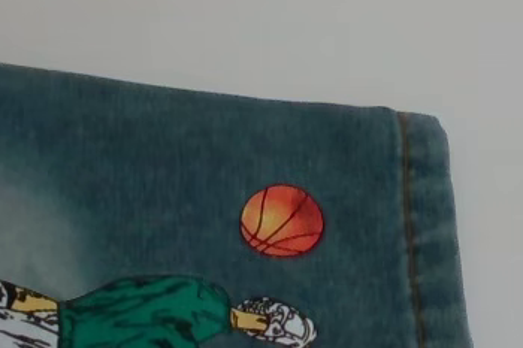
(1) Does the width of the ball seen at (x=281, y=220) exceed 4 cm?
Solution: no
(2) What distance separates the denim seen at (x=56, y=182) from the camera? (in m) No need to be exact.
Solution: Estimated at 0.30 m.
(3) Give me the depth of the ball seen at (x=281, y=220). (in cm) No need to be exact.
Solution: Roughly 29 cm.
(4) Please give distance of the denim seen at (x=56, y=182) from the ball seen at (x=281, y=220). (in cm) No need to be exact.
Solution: They're about 7 cm apart.
